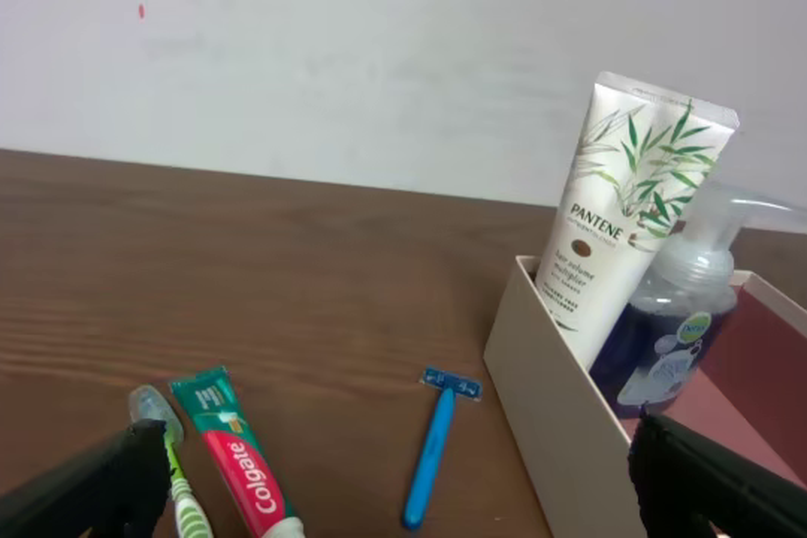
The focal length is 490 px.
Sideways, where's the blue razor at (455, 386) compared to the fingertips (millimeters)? right 44 mm
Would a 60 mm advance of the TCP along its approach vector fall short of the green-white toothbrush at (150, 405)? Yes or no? yes
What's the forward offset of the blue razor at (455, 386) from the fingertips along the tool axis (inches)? 7.7 in
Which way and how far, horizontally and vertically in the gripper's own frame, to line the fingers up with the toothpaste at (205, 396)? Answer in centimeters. left 10.9 cm / down 12.0 cm
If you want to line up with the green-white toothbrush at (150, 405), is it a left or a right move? left
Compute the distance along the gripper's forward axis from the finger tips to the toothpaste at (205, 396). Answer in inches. 6.0 in
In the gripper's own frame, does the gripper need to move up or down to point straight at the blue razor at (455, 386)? down
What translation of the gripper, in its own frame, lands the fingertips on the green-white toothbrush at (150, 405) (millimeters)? left 130 mm / down 109 mm / forward 131 mm
